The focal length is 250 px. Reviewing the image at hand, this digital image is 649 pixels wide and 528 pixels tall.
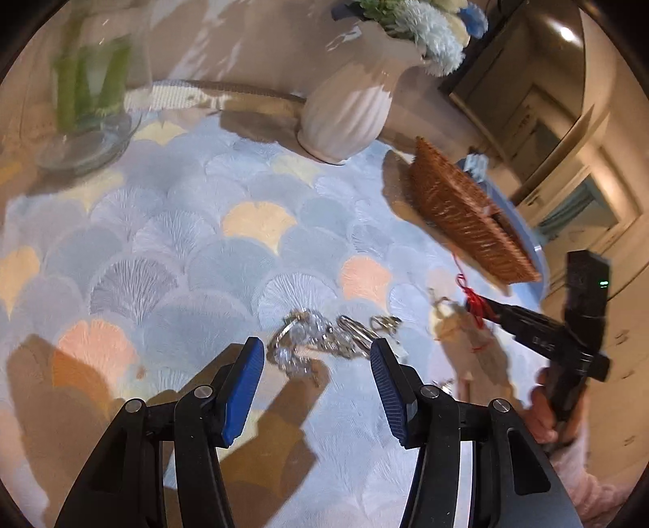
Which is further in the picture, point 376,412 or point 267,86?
point 267,86

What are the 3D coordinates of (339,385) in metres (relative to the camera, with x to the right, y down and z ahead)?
(0.012, 0.064, 0.140)

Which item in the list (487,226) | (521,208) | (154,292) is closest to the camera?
(154,292)

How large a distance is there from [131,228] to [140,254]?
2.3cm

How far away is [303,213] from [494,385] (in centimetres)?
26.8

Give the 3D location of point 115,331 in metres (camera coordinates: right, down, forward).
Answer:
(-0.105, 0.028, 0.096)

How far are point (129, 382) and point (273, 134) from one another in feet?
0.92

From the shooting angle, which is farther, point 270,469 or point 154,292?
point 154,292

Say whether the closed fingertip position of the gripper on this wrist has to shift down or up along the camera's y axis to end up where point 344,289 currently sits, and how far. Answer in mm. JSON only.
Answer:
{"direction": "up", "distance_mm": 26}

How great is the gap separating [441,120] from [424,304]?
496 mm

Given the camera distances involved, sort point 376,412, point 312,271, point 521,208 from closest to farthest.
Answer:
point 376,412, point 312,271, point 521,208

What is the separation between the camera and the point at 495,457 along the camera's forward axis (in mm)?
44

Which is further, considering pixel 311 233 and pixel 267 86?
pixel 267 86

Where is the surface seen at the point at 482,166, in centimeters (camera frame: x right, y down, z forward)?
(40.5, -27.6, 47.8)

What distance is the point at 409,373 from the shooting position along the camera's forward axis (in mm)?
88

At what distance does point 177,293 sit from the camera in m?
0.12

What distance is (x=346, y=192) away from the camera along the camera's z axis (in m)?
0.25

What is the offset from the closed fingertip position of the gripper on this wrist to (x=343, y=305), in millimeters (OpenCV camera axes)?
(17, -16, 43)

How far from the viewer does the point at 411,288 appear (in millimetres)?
218

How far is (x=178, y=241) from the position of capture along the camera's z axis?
14.0 cm

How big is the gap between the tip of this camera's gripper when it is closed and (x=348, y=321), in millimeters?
42

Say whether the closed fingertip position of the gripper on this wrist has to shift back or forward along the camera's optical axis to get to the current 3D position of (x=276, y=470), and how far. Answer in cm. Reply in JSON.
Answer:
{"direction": "back", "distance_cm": 3.3}

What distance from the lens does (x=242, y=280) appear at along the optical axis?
14.8 centimetres

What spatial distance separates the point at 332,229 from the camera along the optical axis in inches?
8.29

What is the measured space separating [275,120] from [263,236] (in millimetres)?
195

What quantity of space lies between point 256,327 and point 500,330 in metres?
0.31

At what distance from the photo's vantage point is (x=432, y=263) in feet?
0.85
